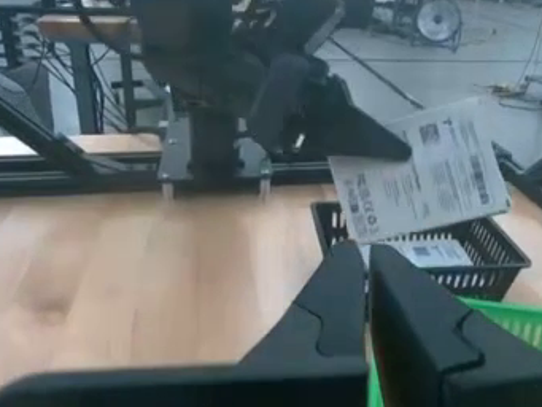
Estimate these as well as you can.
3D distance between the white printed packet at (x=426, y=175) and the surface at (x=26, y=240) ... 14.5 inches
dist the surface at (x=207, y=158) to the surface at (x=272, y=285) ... 8.1 inches
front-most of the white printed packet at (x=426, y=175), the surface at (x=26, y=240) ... the white printed packet at (x=426, y=175)
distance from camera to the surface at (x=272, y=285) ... 17.3 inches
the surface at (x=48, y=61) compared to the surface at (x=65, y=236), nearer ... the surface at (x=65, y=236)
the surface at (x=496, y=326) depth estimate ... 2.7 inches
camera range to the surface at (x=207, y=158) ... 23.2 inches
